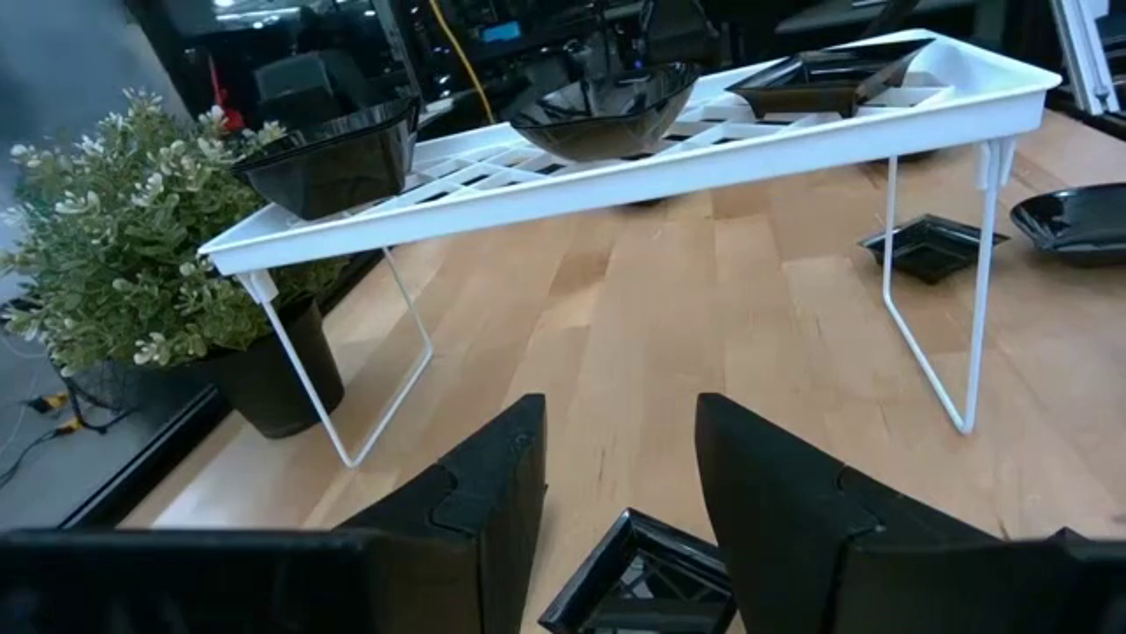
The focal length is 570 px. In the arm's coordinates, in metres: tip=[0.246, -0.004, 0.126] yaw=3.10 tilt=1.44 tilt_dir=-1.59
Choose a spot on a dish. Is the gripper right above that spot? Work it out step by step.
Dish: at (600, 120)
Going straight down, the gripper lands: below the image
Gap right in the image ≈ 0.010 m
Gap up in the image ≈ 0.146 m
Image right, in the arm's axes = (cos(yaw), sin(yaw)) = (cos(3.10), sin(3.10)) = (-0.999, 0.042)
Image up, in the arm's axes = (-sin(yaw), cos(yaw)) = (-0.042, -0.999)
Move = gap right × image right + gap up × image up = 0.010 × (-0.999, 0.042) + 0.146 × (-0.042, -0.999) = (-0.016, -0.145) m
Target = tip + move = (0.246, -0.004) + (-0.016, -0.145) = (0.230, -0.149) m
Length of the move = √((-0.016)² + (-0.145)²) = 0.146 m
Lined up (within 0.02 m)? 0.146 ≥ 0.02, so no
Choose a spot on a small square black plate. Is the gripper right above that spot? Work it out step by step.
Small square black plate: at (936, 243)
Going straight down, the gripper lands: below the image
Gap right in the image ≈ 0.209 m
Gap up in the image ≈ 0.257 m
Image right, in the arm's axes = (cos(yaw), sin(yaw)) = (cos(3.10), sin(3.10)) = (-0.999, 0.042)
Image up, in the arm's axes = (-sin(yaw), cos(yaw)) = (-0.042, -0.999)
Move = gap right × image right + gap up × image up = 0.209 × (-0.999, 0.042) + 0.257 × (-0.042, -0.999) = (-0.220, -0.248) m
Target = tip + move = (0.246, -0.004) + (-0.220, -0.248) = (0.026, -0.252) m
Length of the move = √((-0.220)² + (-0.248)²) = 0.332 m
Lined up (within 0.02 m)? 0.332 ≥ 0.02, so no
